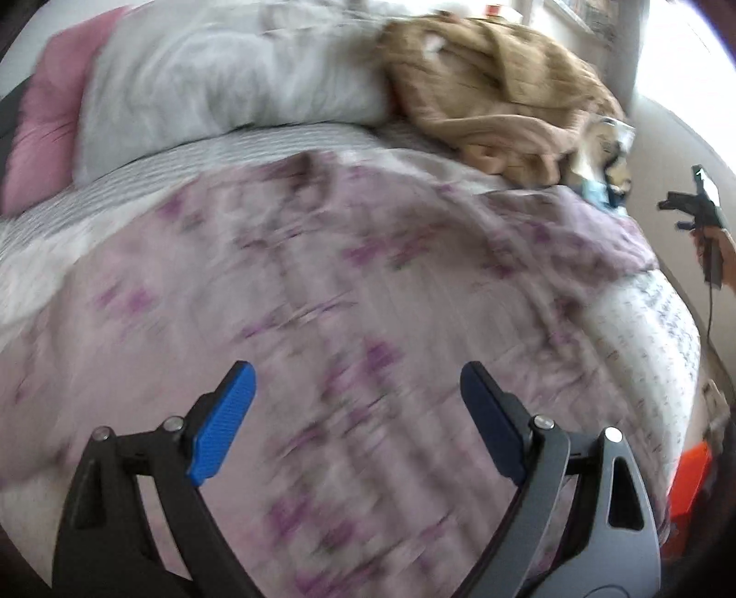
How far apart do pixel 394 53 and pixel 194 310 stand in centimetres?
64.3

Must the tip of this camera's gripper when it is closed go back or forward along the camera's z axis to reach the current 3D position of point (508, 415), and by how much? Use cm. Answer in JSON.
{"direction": "back", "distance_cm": 6.0}

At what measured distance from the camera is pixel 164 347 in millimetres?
213

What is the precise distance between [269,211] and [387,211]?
0.477 feet

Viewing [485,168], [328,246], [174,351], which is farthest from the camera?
[485,168]

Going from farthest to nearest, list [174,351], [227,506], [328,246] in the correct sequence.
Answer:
1. [328,246]
2. [174,351]
3. [227,506]

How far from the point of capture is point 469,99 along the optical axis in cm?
51.2

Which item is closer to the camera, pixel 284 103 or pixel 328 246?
pixel 328 246

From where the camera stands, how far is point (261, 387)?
8.30 inches

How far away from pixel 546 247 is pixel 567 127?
17.80 inches

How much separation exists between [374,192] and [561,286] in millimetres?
259

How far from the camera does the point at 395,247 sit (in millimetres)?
300

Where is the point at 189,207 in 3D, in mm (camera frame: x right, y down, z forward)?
(-199, -100, 282)

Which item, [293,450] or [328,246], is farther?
[328,246]

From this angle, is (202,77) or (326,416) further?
(202,77)

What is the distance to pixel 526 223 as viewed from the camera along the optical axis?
0.290 m

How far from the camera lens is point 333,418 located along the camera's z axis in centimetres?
20.1

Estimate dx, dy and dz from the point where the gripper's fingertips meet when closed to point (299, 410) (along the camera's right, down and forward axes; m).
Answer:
(-0.044, 0.057, 0.072)

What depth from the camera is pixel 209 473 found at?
0.200 feet

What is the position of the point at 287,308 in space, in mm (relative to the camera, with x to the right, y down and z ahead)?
(-66, 17, 263)

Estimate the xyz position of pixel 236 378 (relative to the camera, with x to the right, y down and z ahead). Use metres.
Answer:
(-0.044, 0.032, 0.093)

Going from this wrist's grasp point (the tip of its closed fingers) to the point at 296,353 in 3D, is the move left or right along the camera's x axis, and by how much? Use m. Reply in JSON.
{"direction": "left", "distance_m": 0.052}

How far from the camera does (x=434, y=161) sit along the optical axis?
45.0cm

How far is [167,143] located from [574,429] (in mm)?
765

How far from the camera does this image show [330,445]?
0.613 feet

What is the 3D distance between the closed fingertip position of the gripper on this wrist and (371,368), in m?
0.106

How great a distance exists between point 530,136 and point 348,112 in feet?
1.359
